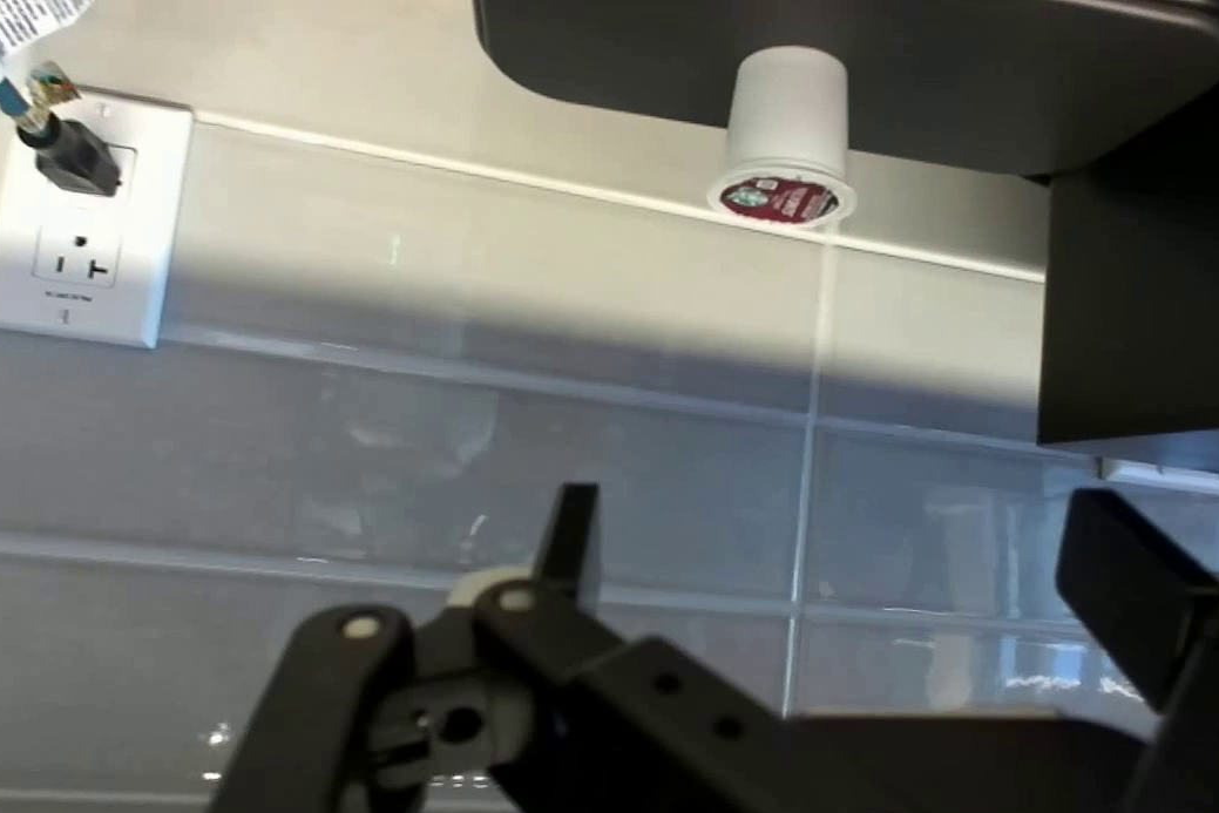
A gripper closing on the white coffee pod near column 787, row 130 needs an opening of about 4.0 centimeters.
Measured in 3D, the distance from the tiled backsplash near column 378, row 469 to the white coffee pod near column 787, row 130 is 26.0 centimeters.
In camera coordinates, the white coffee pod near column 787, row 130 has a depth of 27.4 centimeters.
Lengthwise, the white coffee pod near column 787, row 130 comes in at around 5.9 centimeters.
